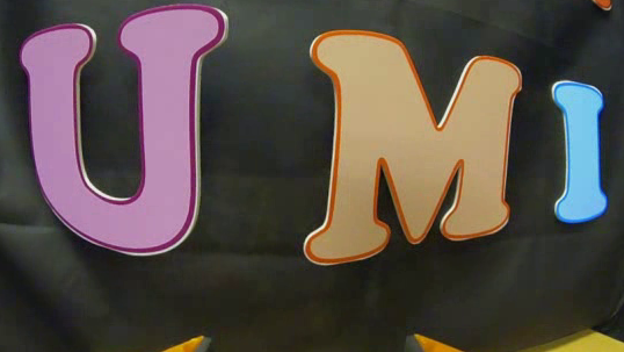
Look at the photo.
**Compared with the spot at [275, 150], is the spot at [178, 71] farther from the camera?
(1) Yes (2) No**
(2) No

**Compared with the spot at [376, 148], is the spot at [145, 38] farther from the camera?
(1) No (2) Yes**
(1) No

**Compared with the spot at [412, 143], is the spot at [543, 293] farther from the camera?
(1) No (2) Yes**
(2) Yes

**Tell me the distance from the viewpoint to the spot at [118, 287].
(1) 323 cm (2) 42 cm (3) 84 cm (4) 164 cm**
(2) 42 cm

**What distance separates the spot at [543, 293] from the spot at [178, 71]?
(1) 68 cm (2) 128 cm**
(1) 68 cm

